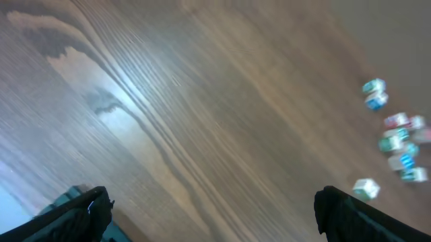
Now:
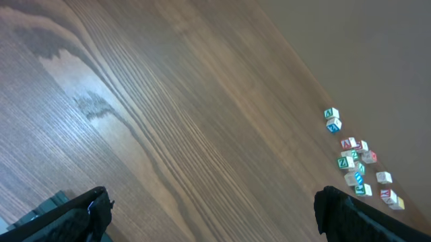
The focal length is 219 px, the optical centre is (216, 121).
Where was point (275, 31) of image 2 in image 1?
out of view
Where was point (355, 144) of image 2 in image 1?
[405, 121]
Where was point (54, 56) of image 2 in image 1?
[61, 55]
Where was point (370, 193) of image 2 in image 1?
[423, 178]
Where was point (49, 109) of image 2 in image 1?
[60, 108]
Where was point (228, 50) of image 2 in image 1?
[244, 25]
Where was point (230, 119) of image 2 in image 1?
[247, 102]
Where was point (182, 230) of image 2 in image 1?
[195, 222]
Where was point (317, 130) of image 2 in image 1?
[354, 108]
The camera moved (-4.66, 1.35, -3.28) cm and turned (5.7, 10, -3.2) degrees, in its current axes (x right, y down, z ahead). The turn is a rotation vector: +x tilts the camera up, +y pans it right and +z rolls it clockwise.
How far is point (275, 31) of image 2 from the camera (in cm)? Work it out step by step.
Same point in image 1: out of view, so can't triangulate
Estimated depth: about 72.6 cm
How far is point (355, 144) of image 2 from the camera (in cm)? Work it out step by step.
Same point in image 1: (405, 121)
Lens distortion: small
With the camera's turn undone = (405, 121) rotated by (-5.7, -10, 3.2) degrees = (347, 150)
Parallax in x = 347 - 355 = -8 px, too small to triangulate
Estimated depth: about 65.9 cm
